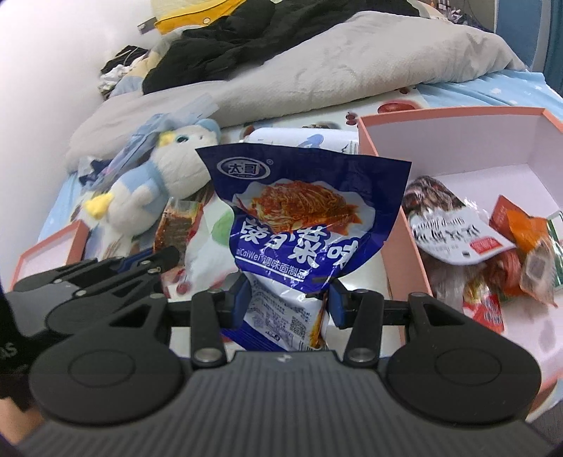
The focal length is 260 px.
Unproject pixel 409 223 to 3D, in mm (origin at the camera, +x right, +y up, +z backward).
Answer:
(133, -6, -259)

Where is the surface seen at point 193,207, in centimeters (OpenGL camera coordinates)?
(-8.7, 1.0, -23.8)

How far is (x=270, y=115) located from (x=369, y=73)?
22.5 cm

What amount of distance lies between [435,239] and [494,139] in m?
0.219

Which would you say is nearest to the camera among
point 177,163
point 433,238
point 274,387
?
point 274,387

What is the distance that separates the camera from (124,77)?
3.221 ft

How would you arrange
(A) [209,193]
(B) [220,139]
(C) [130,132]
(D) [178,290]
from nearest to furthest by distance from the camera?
(D) [178,290]
(A) [209,193]
(B) [220,139]
(C) [130,132]

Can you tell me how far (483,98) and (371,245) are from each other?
23.13 inches

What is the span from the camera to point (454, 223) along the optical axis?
0.248m

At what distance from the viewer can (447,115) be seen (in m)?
0.266

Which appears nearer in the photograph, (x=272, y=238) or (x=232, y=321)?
(x=232, y=321)

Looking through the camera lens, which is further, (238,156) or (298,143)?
(298,143)

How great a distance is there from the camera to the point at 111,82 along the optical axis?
1.277 m

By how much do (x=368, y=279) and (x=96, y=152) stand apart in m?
0.707

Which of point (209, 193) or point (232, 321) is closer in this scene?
point (232, 321)

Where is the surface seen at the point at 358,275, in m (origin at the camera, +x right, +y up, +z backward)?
(0.084, -0.066, -0.287)

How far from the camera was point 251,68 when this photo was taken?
1.855 feet

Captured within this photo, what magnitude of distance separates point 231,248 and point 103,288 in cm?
9.0

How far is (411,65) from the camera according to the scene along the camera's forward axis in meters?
0.434

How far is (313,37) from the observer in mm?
577

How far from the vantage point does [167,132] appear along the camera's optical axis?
387 millimetres

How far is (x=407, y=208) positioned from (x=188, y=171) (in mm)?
310

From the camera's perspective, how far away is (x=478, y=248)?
198 mm
